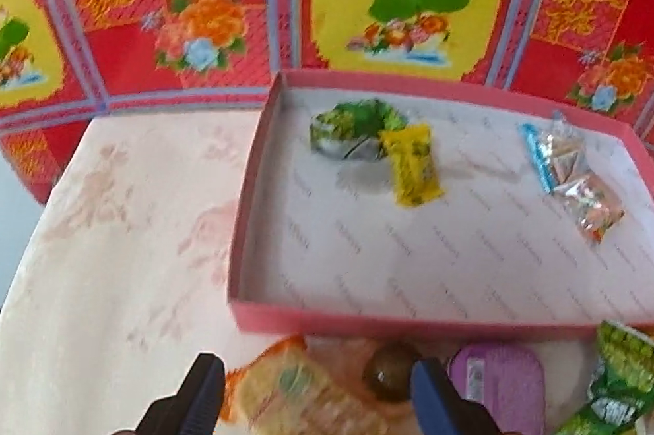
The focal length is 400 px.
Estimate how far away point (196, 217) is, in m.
0.218
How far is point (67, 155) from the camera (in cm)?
30.5
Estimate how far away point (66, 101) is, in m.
0.259
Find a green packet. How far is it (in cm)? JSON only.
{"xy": [634, 372], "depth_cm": 13.2}
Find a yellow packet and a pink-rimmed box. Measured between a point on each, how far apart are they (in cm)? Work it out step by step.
Yellow packet: pixel (406, 146), depth ≈ 20.8 cm
Pink-rimmed box: pixel (326, 256), depth ≈ 20.3 cm
Offset in the image plane ≈ 7.4 cm
Depth offset = 20.8 - 20.3 = 0.5 cm
Distance = √(offset in the image plane² + depth offset²) = √(7.4² + 0.5²) = 7.4 cm
